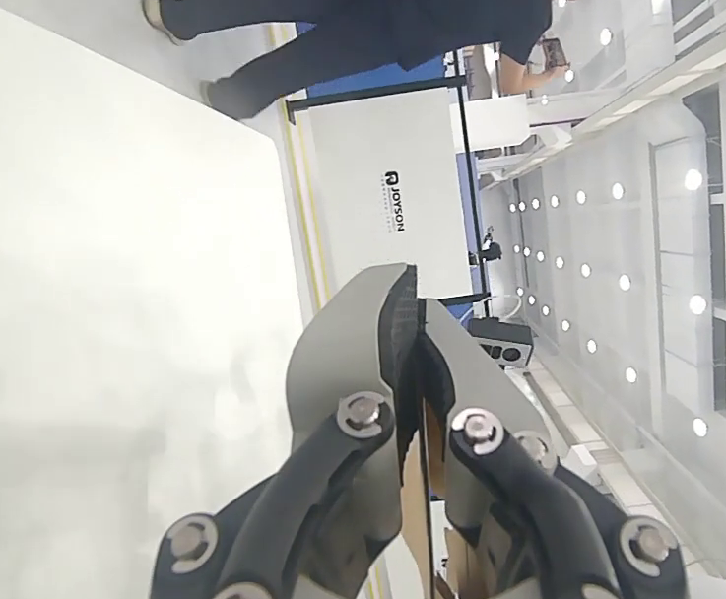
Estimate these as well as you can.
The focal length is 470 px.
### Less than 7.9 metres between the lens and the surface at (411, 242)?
yes

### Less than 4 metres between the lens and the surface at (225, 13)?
yes

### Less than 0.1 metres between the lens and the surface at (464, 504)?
yes

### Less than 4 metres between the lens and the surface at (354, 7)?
yes

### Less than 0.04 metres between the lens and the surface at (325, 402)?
no

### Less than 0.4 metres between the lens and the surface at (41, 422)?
yes

